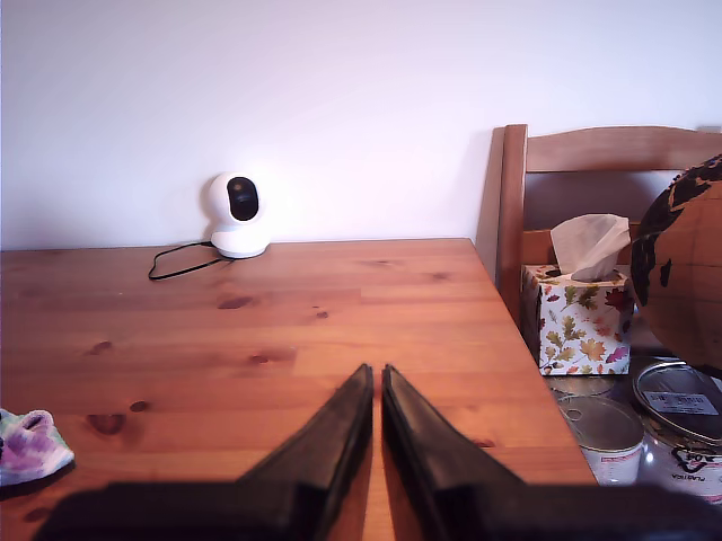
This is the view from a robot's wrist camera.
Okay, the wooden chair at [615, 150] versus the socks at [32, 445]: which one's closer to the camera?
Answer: socks
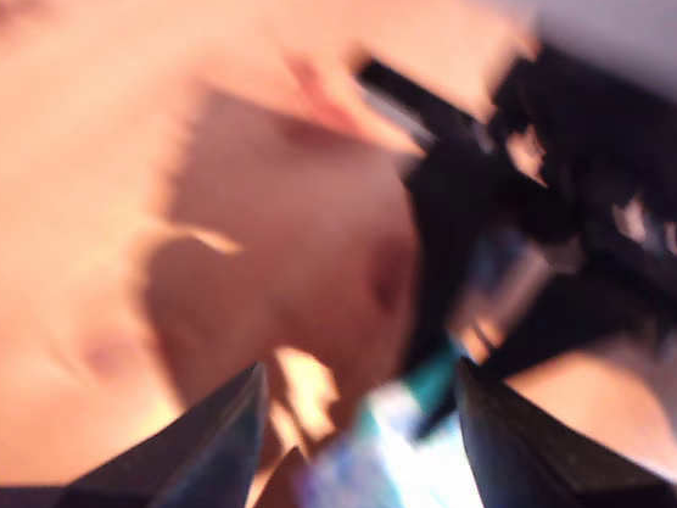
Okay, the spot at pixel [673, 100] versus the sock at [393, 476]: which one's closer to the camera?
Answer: spot at pixel [673, 100]
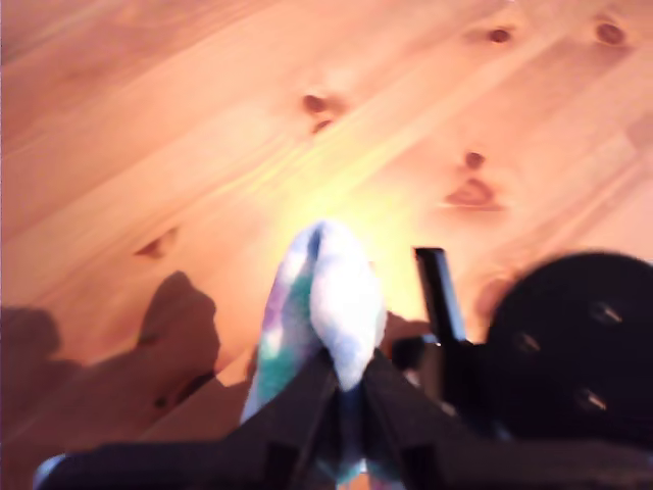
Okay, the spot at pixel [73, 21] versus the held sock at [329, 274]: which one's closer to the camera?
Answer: held sock at [329, 274]
